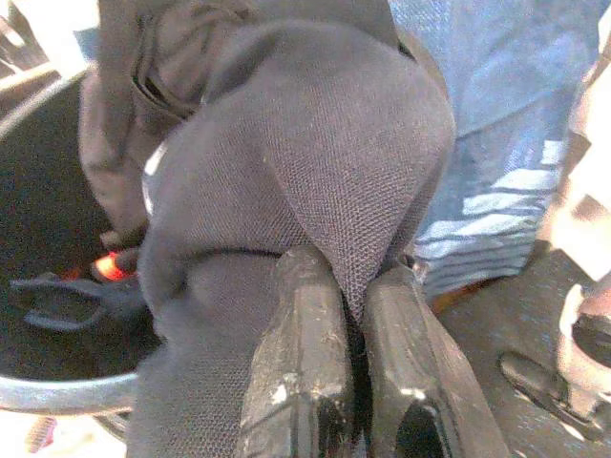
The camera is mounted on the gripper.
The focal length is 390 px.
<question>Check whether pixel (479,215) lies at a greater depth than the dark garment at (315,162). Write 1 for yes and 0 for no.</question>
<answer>1</answer>
